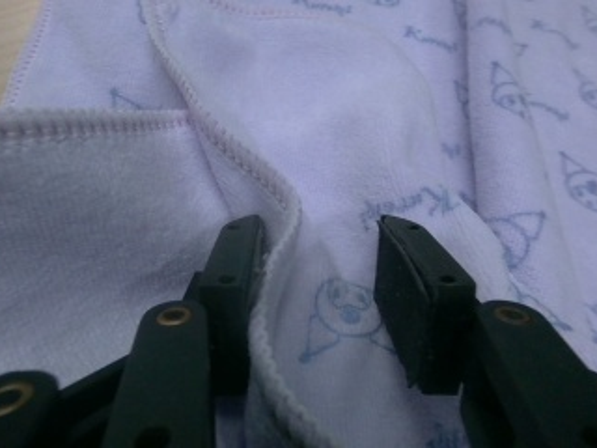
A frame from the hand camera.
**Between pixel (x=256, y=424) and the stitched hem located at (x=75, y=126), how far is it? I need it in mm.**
Best guess: 79 millimeters.

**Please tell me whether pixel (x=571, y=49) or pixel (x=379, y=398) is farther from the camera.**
My answer is pixel (x=571, y=49).

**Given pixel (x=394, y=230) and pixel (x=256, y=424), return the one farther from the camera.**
Pixel (x=394, y=230) is further.

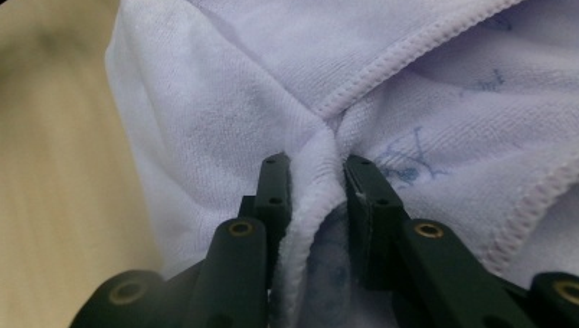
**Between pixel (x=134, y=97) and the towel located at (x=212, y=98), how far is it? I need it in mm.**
Best guess: 78 millimeters.

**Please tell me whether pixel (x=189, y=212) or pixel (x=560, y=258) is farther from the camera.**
My answer is pixel (x=189, y=212).

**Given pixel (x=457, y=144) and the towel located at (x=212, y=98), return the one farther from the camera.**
The towel located at (x=212, y=98) is further.

